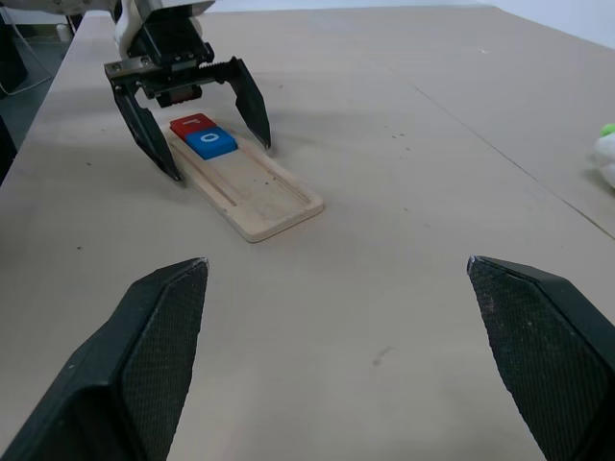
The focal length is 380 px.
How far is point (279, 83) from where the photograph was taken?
425 mm

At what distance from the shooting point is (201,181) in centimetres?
27.1

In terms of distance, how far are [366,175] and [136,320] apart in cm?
24.6

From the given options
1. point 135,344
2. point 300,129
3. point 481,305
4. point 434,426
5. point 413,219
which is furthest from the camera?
point 300,129

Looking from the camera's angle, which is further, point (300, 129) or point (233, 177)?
point (300, 129)

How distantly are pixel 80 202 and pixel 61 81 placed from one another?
9.96 inches

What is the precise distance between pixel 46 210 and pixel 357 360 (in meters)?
0.222

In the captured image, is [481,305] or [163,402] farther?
[481,305]

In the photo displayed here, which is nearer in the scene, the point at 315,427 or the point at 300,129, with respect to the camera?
the point at 315,427

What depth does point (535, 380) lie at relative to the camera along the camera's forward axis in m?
0.074

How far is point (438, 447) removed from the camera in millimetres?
132

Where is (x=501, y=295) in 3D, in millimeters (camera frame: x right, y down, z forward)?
(46, 15, 86)

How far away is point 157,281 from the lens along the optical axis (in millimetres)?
76

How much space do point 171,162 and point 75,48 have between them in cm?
37.6

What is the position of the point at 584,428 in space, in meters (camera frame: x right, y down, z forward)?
(0.047, 0.033, 0.062)

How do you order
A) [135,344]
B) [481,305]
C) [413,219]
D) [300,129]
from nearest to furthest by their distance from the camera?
[135,344] < [481,305] < [413,219] < [300,129]

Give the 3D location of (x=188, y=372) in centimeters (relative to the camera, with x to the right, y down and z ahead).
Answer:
(-2.6, 3.3, 8.7)

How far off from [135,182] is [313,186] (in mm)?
129

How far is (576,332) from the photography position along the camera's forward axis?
6.4 cm

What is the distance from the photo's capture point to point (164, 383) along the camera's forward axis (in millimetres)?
71

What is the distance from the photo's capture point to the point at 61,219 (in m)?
0.244

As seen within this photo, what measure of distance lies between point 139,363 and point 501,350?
0.253 feet

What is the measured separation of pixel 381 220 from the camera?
250 mm
